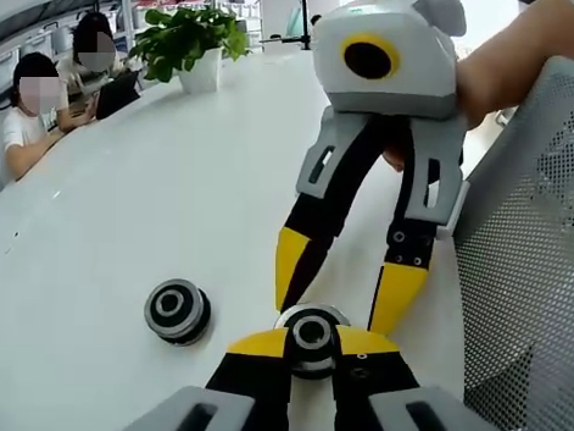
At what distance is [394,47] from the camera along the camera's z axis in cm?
9.0

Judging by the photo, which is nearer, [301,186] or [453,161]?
[453,161]

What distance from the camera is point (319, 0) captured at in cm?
356.7

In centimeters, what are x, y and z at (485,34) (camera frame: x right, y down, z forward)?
(316.1, -305.7, 250.5)

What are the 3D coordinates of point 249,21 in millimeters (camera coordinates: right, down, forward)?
(-714, -3019, 3200)

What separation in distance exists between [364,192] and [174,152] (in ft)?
0.95

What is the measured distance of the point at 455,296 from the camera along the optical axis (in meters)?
0.14

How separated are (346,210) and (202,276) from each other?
0.377 feet

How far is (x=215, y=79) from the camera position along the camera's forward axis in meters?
0.68

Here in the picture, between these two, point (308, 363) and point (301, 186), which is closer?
point (308, 363)

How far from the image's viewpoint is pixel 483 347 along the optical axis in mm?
115

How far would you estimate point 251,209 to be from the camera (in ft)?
0.78

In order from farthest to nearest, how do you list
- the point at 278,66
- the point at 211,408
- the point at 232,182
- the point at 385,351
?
the point at 278,66
the point at 232,182
the point at 385,351
the point at 211,408

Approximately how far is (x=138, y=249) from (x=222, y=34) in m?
0.65

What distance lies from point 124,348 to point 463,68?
1.067ft

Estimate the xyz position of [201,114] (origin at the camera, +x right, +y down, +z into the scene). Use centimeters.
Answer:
(-18.8, -21.3, 50.4)

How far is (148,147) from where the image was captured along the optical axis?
40.6 centimetres

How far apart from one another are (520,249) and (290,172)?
0.766ft

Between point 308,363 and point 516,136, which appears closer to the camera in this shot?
point 308,363

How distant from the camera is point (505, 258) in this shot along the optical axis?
0.465 ft

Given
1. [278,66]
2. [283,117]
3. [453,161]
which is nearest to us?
[453,161]

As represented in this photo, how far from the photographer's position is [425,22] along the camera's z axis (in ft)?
0.26

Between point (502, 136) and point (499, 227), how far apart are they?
3.28 inches
